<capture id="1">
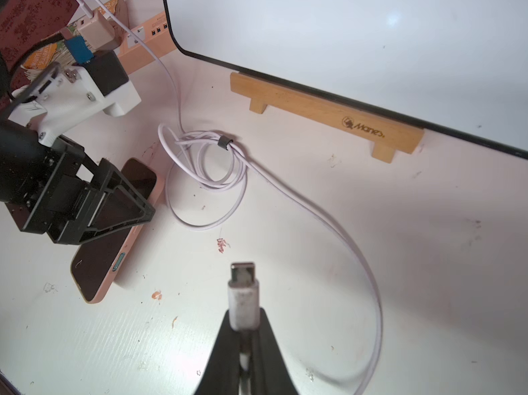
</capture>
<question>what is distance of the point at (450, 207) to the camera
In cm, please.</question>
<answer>22.8 cm</answer>
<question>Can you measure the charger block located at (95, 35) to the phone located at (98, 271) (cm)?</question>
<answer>34.1 cm</answer>
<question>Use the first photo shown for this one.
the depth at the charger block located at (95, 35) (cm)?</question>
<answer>32.9 cm</answer>
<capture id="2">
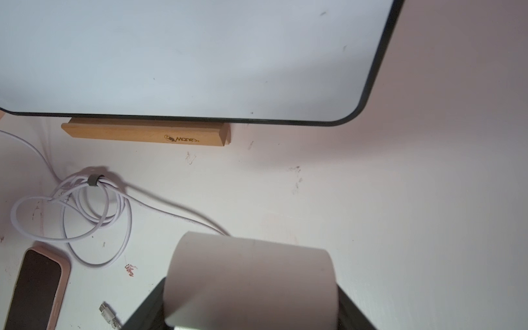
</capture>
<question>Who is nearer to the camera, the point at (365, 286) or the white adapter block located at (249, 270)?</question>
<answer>the white adapter block located at (249, 270)</answer>
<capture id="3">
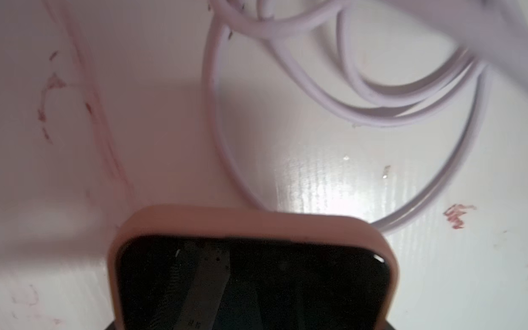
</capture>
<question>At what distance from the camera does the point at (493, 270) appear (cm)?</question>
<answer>16.9 cm</answer>
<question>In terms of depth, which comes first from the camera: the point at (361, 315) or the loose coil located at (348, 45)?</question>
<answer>the point at (361, 315)</answer>
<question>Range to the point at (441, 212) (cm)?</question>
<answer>14.6 cm</answer>
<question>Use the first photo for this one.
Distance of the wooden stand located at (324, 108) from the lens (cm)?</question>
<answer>21.6 cm</answer>
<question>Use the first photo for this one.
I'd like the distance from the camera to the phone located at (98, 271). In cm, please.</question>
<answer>23.2 cm</answer>
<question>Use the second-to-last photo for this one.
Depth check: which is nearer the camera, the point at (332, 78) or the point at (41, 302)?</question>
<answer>the point at (332, 78)</answer>
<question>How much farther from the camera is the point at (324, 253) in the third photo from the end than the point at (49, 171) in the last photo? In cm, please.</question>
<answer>13.9 cm</answer>
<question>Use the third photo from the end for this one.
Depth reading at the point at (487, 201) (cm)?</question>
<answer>22.4 cm</answer>
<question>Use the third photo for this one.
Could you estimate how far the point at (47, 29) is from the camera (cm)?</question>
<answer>8.3 cm</answer>
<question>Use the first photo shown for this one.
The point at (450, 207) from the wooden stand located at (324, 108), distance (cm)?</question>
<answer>14.5 cm</answer>
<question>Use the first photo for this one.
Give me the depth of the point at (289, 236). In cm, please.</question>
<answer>24.5 cm</answer>
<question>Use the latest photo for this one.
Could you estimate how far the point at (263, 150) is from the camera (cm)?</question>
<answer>11.2 cm</answer>
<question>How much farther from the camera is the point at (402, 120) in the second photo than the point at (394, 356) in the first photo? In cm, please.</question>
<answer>4.0 cm</answer>
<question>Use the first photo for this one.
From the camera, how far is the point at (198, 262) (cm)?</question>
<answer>25.4 cm</answer>
